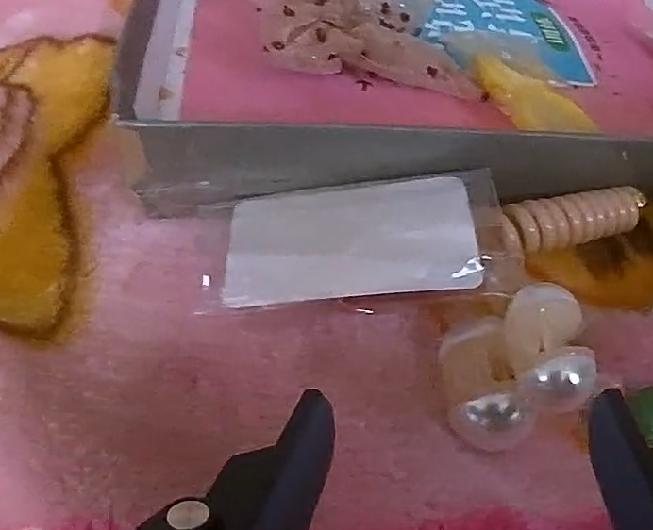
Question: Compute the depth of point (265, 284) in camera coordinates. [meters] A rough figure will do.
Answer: Looks like 0.16m.

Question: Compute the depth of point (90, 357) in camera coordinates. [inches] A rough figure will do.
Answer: That's 6in.

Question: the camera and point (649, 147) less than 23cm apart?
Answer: yes

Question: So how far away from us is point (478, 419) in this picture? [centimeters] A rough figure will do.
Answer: Looks like 14cm.

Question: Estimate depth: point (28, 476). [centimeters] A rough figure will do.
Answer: Looks like 13cm.

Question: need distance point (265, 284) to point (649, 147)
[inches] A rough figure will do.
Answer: They're about 5in apart.

